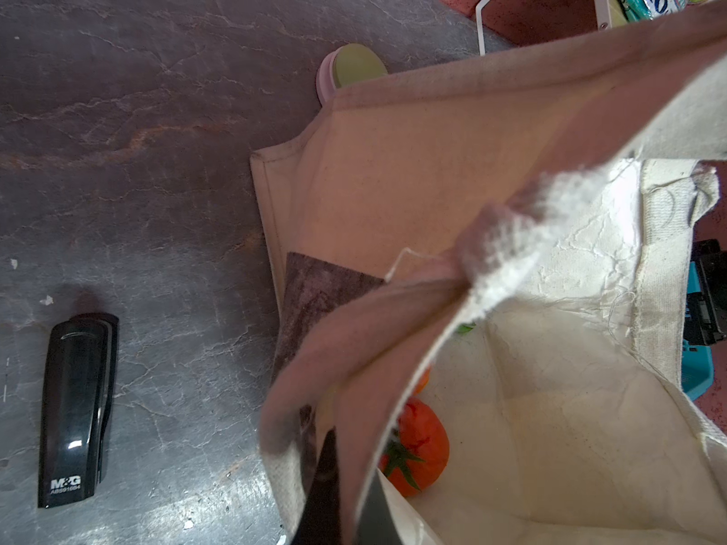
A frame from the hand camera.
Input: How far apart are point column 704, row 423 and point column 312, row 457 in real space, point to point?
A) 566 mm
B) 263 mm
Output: B
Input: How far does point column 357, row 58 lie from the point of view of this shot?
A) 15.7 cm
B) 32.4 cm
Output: B
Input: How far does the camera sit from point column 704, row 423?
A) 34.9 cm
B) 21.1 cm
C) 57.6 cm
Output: B
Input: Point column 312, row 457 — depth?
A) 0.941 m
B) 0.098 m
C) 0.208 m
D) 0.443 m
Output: B
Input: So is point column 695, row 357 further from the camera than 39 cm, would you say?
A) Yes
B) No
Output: A
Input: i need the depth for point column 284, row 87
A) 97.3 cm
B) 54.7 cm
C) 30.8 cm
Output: C
